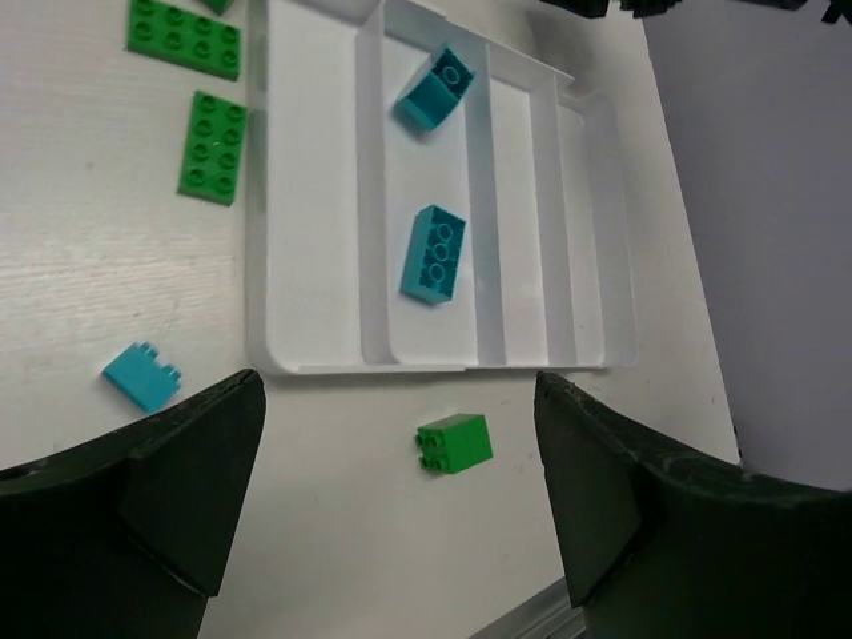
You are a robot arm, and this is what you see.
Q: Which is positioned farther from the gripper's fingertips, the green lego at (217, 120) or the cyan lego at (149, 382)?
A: The green lego.
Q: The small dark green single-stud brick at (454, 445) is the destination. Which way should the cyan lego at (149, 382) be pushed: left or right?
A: Right.
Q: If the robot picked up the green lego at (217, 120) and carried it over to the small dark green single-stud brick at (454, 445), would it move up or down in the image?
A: Down.
